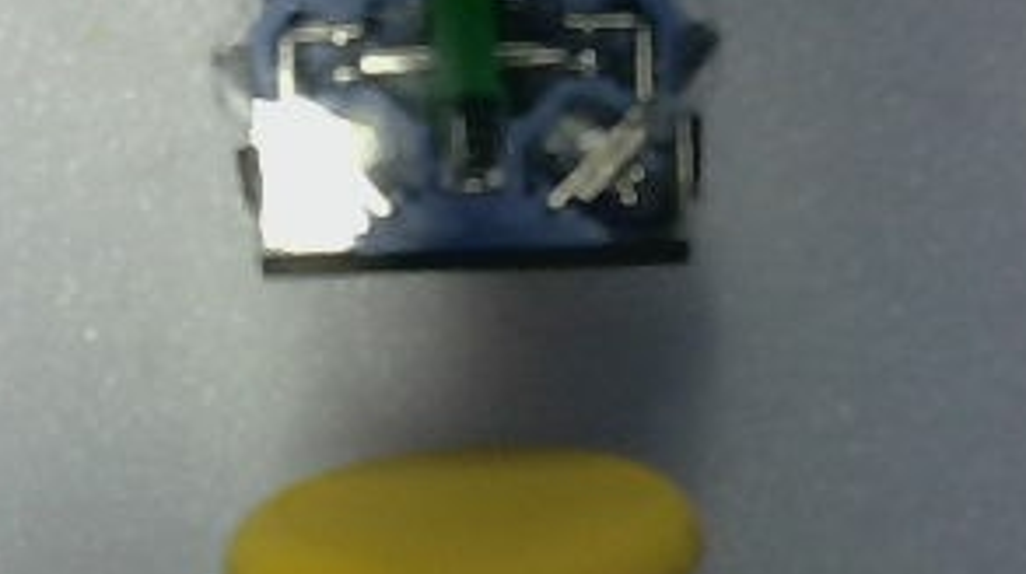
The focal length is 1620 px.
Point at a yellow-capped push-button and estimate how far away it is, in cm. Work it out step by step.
Position in the image: (442, 547)
Opposite edges: (228, 570), (698, 525)
Span in pixels = sqrt((698 - 228)^2 + (570 - 525)^2) = 472 px
Actual span ≈ 3.9 cm
Depth = focal length * actual span / span in pixels = 1620 * 3.9 / 472 = 13.4 cm
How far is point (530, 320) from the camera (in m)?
0.150
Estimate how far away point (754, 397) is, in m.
0.150
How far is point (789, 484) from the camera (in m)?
0.151
